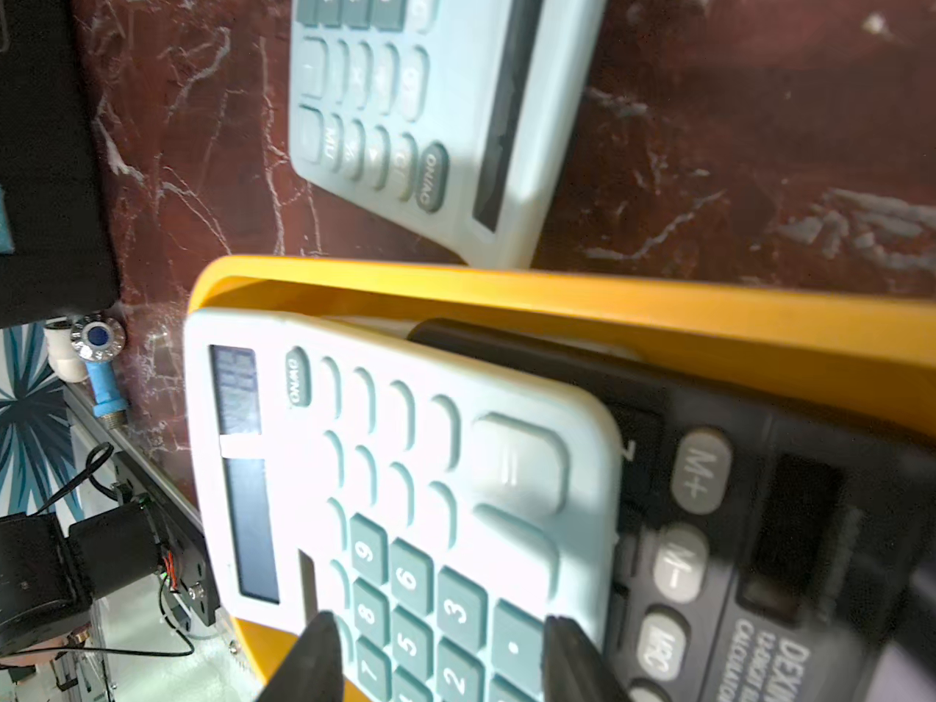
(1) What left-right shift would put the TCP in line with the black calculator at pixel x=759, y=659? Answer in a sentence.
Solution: Laterally, the black calculator at pixel x=759, y=659 lies away from the gripper tips by 65 mm right.
